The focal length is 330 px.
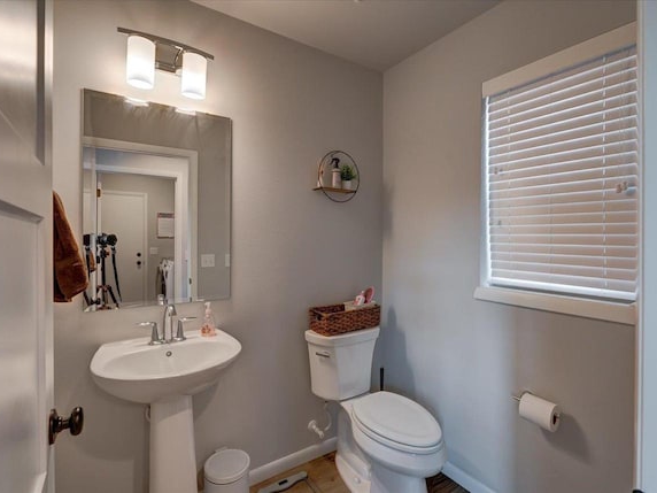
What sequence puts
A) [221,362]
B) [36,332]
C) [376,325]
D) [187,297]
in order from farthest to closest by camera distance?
[376,325]
[187,297]
[221,362]
[36,332]

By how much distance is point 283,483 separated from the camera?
175 cm

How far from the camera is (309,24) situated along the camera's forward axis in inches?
69.4

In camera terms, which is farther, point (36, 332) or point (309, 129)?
point (309, 129)

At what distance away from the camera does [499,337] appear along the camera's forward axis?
1633mm

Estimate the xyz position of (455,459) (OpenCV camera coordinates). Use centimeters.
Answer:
(69, 117, 182)

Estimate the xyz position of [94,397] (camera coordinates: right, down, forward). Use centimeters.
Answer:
(-101, 65, 136)

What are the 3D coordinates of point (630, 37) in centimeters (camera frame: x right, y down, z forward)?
(108, -75, 121)

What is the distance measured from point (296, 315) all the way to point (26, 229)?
1501mm

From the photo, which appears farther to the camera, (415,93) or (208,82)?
(415,93)

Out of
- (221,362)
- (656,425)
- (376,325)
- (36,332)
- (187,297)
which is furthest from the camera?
(376,325)

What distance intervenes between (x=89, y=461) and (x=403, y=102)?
252 cm

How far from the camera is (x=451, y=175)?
1843mm

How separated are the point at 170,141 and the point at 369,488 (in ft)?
6.57

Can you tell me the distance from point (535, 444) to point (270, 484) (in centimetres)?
133

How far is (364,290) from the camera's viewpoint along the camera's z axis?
2205 millimetres

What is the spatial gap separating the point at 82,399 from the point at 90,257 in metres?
0.60

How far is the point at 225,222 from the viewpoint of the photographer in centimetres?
169

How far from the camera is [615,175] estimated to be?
1278 mm

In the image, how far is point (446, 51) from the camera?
188 cm

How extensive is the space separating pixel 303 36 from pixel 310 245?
1204 millimetres

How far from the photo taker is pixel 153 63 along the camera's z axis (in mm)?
1404
